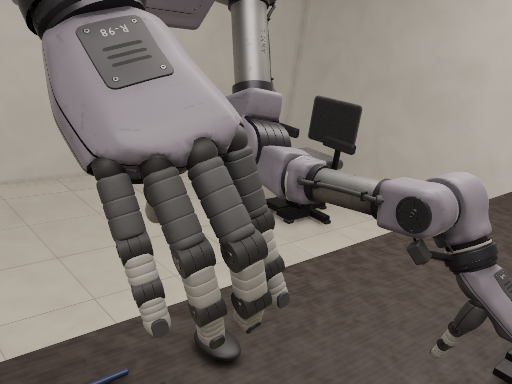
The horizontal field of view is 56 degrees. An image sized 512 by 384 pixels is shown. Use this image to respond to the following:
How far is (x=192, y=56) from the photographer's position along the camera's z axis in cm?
455.8

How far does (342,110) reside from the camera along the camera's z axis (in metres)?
3.89

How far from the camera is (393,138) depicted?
15.474 feet

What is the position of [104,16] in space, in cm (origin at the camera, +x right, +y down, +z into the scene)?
(-7.4, -8.6, 23.7)

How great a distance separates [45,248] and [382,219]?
278.7 cm

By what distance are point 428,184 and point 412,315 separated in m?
0.87

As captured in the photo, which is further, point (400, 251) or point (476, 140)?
point (476, 140)

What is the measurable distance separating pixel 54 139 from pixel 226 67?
6.003 ft

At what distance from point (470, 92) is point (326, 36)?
1695 millimetres

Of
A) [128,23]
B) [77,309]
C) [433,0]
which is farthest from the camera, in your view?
[433,0]

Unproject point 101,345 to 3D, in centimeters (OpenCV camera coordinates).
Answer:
(-33.4, 33.2, 104.5)

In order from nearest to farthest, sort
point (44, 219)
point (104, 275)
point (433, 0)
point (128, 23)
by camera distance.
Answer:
1. point (128, 23)
2. point (104, 275)
3. point (44, 219)
4. point (433, 0)

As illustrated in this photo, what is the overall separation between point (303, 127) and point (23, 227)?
3.30 metres

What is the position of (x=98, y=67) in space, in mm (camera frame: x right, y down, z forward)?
(-72, -57, 221)

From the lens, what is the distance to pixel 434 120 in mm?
4386

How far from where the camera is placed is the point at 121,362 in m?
1.00

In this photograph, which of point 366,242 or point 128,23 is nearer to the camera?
point 128,23

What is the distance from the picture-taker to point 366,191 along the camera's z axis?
613 millimetres

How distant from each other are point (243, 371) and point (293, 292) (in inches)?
14.67

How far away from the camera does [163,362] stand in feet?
3.35

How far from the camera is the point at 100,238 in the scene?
10.434 ft

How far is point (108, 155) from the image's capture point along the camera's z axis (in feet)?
0.68

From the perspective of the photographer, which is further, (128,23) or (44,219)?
(44,219)
